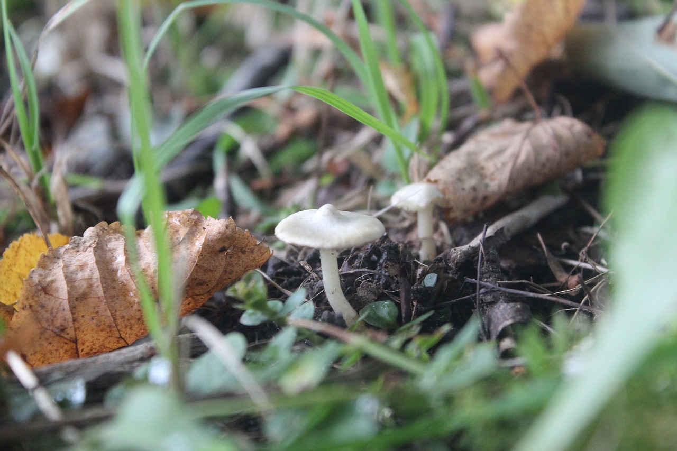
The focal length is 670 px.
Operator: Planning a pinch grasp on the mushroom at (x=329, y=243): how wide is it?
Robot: Around 0.029 meters
